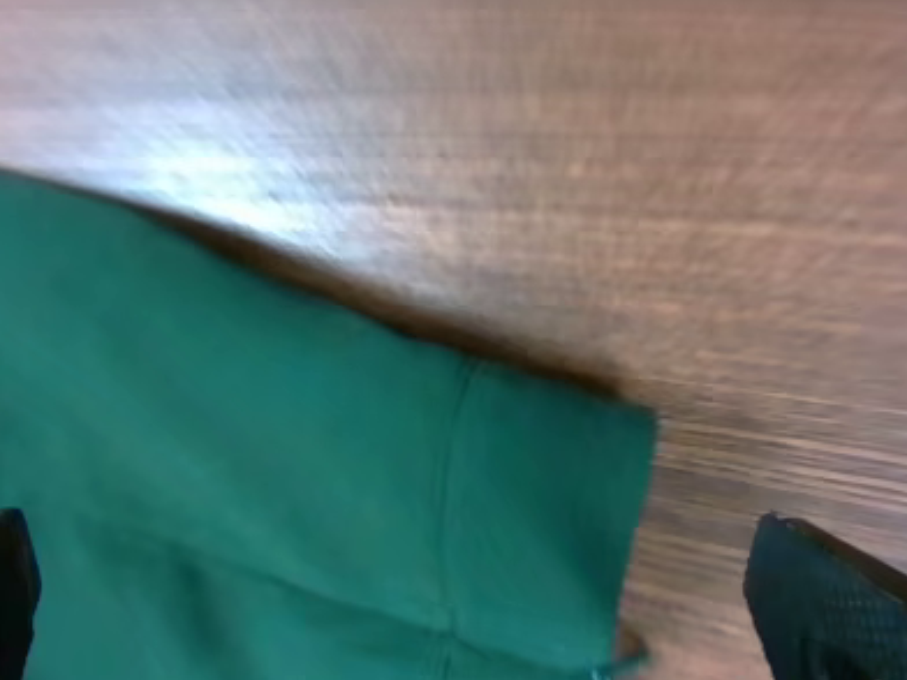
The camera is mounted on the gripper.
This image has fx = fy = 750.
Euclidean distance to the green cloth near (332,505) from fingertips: 101 millimeters
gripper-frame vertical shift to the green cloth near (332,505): 62 millimeters down
